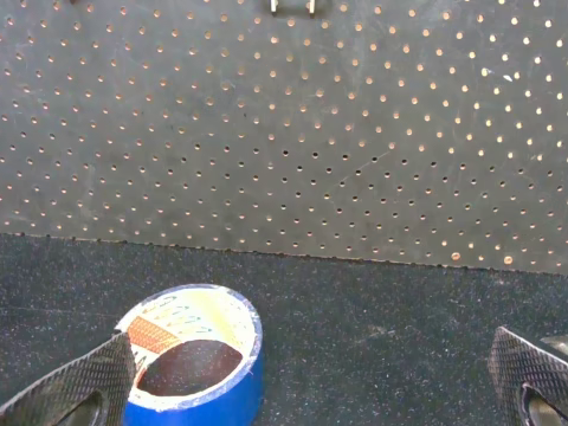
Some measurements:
the tape roll left/right of gripper: left
the blue tape at (226, 407) distance from fingertips: 13.1 centimetres
the tape roll distance along gripper axis: 13.2 centimetres
